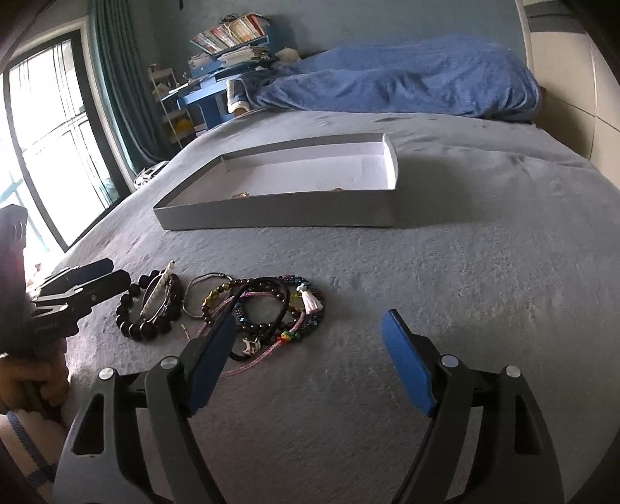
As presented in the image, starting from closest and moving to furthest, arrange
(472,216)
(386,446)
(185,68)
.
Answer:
(386,446), (472,216), (185,68)

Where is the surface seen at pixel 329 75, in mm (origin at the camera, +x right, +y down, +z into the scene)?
(101, -776, 821)

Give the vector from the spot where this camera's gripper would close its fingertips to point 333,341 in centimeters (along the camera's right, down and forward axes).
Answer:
(1.4, 1.4, 0.3)

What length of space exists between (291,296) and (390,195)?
4.32 inches

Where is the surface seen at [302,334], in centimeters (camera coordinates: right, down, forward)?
(-0.2, 4.8, 13.9)

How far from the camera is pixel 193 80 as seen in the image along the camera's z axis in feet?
3.956

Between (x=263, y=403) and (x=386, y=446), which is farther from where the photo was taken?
(x=263, y=403)

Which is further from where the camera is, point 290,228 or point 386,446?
point 290,228

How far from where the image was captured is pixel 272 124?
729 mm

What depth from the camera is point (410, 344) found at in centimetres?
8.0

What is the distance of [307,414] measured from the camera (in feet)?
0.329

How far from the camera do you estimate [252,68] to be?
108.1 cm

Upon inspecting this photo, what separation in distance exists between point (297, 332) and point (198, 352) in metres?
0.072

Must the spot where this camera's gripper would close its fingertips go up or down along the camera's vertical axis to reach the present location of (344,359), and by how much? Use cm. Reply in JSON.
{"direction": "down", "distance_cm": 2.1}

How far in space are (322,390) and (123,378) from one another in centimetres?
9.4

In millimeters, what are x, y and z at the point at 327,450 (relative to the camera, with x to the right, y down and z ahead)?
(10, 92, 84)

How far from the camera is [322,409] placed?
10.1 cm

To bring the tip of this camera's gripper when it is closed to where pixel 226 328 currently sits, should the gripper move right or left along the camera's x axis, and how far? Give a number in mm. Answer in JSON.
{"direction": "left", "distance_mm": 36}

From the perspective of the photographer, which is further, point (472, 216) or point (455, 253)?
point (472, 216)

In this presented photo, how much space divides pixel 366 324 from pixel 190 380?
104 mm

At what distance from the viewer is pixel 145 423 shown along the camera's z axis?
0.096 metres

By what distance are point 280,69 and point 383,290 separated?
4.578 ft

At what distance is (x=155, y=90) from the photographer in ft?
4.712

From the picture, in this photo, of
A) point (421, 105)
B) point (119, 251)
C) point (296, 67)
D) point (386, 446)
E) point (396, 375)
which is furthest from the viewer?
point (296, 67)

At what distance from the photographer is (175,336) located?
5.98 inches

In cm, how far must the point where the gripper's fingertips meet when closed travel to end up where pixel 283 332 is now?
1.8

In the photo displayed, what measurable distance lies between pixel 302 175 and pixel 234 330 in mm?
259
